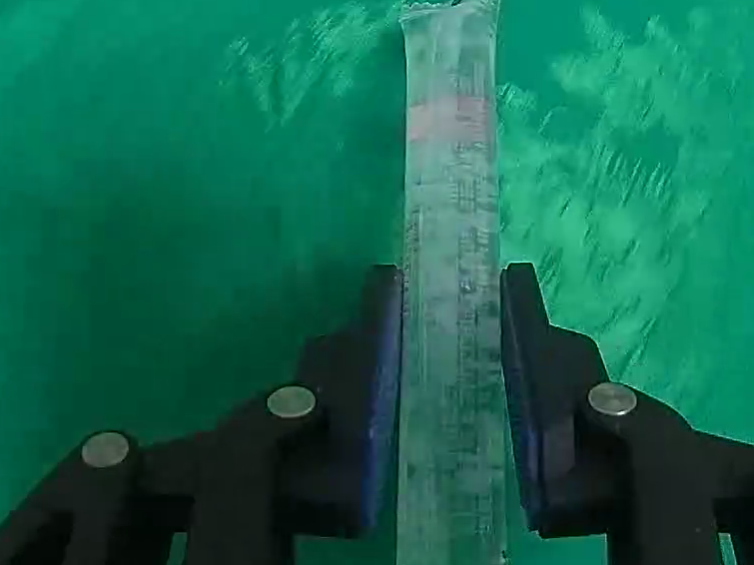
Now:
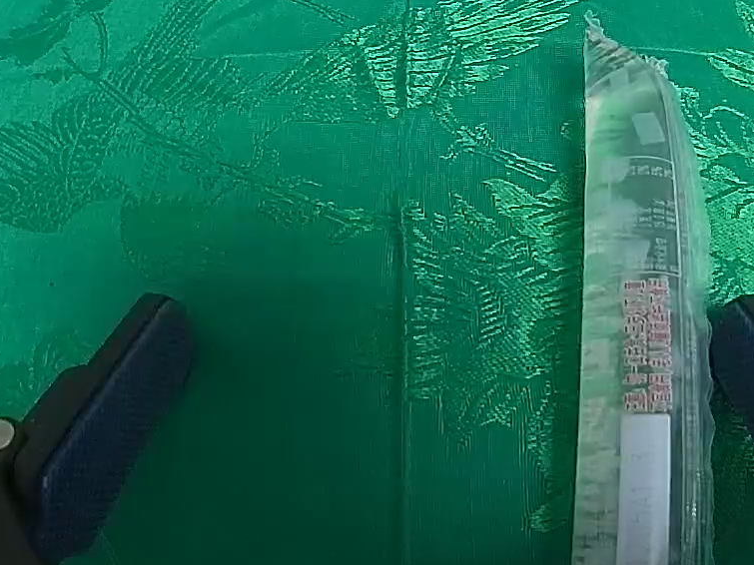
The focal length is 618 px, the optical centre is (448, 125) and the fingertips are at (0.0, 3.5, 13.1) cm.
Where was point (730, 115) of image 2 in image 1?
[565, 116]
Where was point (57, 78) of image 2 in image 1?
out of view
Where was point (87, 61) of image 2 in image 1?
out of view
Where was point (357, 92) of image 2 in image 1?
[237, 102]
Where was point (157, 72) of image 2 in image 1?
[57, 83]
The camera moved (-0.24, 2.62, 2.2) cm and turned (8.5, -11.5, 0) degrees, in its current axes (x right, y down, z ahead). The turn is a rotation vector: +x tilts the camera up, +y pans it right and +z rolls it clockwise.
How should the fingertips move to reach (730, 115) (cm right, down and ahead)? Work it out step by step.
In image 1: (565, 116)
Lens distortion: significant, but it mostly cancels in the depth
With the camera's turn undone = (565, 116) rotated by (-8.5, 11.5, 0) degrees = (702, 211)
Parallax in y = 211 - 115 = 96 px
Pixels from centre = 211 - 125 = 86 px
Depth = (focal length * move down - pixels from centre * move ahead) / parallax = (618 * 2.62 - 86 * 2.2) / 96 = (1619.16 - 189.2) / 96 = 1429.96 / 96 = 14.9 cm
Right of the camera: about 7.3 cm
Down from the camera: about -0.3 cm
Offset = (right, down, depth) - fingertips = (7.3, -0.3, 14.9) - (0.0, 3.5, 13.1) = (7.3, -3.8, 1.8) cm
Between the fingers? no
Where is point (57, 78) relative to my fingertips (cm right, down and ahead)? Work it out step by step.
In image 1: out of view, so can't triangulate
Estimated depth: about 15.0 cm
Right of the camera: about -11.2 cm
Down from the camera: about -1.3 cm
Offset = (right, down, depth) - fingertips = (-11.2, -1.3, 15.0) - (0.0, 3.5, 13.1) = (-11.2, -4.8, 1.9) cm
Between the fingers? no
